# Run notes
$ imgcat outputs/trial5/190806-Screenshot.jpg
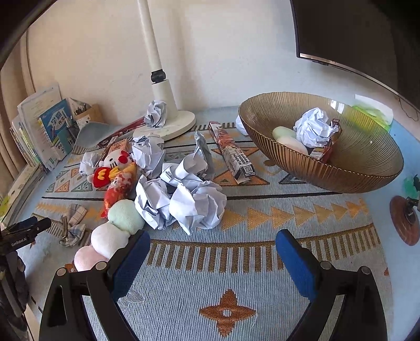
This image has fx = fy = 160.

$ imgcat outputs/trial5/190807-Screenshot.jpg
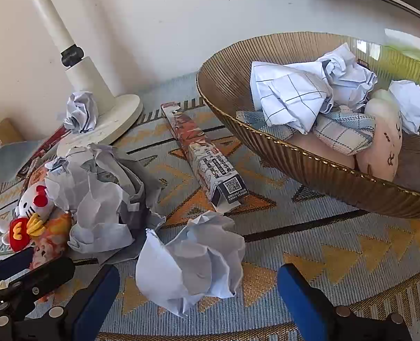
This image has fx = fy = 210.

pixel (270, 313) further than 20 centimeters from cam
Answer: no
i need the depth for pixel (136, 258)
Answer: 13.8 centimeters
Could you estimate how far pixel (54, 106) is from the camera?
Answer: 35.9 centimeters
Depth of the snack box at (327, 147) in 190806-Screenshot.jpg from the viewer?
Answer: 19.2 centimeters
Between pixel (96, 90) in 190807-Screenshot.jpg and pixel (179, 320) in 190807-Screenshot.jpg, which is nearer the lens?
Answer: pixel (179, 320) in 190807-Screenshot.jpg
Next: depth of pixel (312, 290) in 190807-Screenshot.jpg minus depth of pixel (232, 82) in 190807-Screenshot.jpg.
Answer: -13.0 centimeters
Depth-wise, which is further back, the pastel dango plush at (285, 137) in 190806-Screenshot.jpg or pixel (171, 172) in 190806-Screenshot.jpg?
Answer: the pastel dango plush at (285, 137) in 190806-Screenshot.jpg
